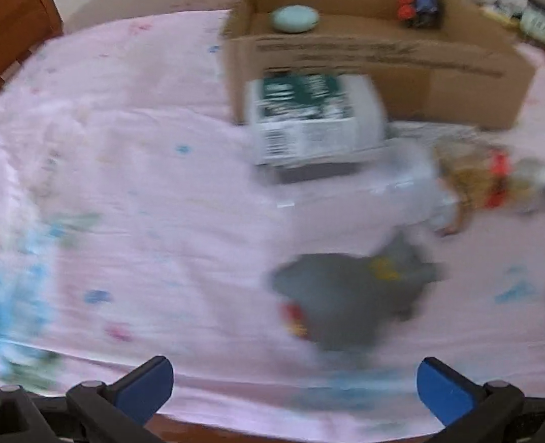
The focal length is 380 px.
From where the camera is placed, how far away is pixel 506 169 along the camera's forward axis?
0.208 metres

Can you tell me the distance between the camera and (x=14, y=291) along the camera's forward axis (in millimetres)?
204

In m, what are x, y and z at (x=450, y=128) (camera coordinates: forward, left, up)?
(0.282, -0.145, 0.081)

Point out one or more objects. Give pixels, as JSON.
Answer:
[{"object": "grey toy animal", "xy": [351, 293]}]

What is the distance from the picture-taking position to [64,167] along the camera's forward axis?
0.894 feet

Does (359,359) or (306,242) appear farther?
(306,242)

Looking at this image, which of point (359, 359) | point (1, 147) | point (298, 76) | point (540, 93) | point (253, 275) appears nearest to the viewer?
point (359, 359)

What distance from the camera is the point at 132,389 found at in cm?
10.0

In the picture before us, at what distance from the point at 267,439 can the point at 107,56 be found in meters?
0.442

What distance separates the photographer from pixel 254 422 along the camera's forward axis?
0.155 meters

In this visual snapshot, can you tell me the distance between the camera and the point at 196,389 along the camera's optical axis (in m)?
0.166

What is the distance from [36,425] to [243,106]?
0.255m

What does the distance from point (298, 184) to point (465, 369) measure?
156mm

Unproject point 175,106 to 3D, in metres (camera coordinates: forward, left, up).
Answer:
(0.316, 0.085, 0.102)

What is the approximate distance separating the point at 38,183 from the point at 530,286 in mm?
365

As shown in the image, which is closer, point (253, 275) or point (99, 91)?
point (253, 275)

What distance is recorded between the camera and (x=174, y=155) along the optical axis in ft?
0.906

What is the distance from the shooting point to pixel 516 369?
0.166 meters
